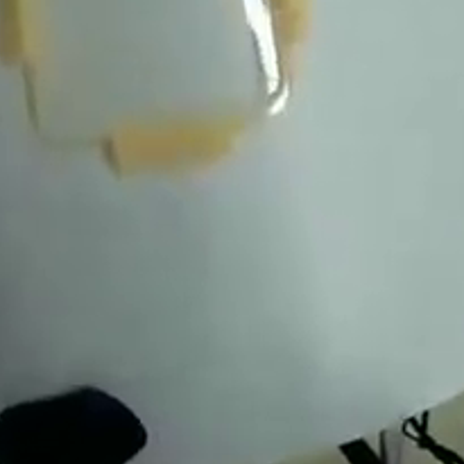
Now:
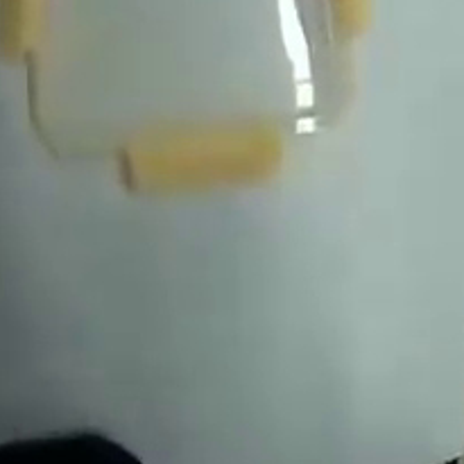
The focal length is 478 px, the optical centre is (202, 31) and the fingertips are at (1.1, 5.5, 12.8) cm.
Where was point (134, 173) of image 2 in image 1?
[118, 158]
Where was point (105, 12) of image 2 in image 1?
[91, 24]
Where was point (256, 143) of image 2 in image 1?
[224, 129]
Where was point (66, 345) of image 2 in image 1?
[64, 314]
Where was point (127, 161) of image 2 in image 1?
[112, 149]
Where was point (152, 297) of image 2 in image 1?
[138, 265]
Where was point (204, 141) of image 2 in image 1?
[179, 129]
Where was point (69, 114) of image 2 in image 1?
[62, 109]
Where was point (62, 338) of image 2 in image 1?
[60, 308]
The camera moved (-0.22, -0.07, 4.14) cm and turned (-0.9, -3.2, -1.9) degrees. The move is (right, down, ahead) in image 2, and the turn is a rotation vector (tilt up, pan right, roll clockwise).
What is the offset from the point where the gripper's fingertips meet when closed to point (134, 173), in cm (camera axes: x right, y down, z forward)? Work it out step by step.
In image 1: (118, 158)
Lens distortion: small
Without the rotation = (118, 158) rotated by (0.9, 3.2, 1.9) degrees = (142, 147)
Disparity in y = 147 − 173 = -26 px
Pixels from centre = 147 − 31 = 116 px
Depth = (focal length × move down − pixels from centre × move ahead) ÷ disparity = (478 × (-0.07) − 116 × 4.14) ÷ (-26) = (-33.46 − 480.24) ÷ (-26) = -513.7 ÷ (-26) = 19.8 cm
Right of the camera ≈ -2.9 cm
Down from the camera ≈ 6.1 cm
Offset = (right, down, depth) − fingertips = (-2.9, 6.1, 19.8) − (1.1, 5.5, 12.8) = (-4.0, 0.6, 7.0) cm
Between the fingers? no
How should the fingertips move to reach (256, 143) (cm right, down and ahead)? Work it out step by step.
In image 1: (224, 129)
Lens distortion: small
Without the rotation = (224, 129) rotated by (0.9, 3.2, 1.9) degrees = (248, 123)
Disparity in y = 123 − 143 = -20 px
Pixels from centre = 123 − 31 = 92 px
Depth = (focal length × move down − pixels from centre × move ahead) ÷ disparity = (478 × (-0.07) − 92 × 4.14) ÷ (-20) = (-33.46 − 380.88) ÷ (-20) = -414.34 ÷ (-20) = 20.7 cm
Right of the camera ≈ 2.4 cm
Down from the camera ≈ 5.0 cm
Offset = (right, down, depth) − fingertips = (2.4, 5.0, 20.7) − (1.1, 5.5, 12.8) = (1.3, -0.5, 7.9) cm
Between the fingers? no
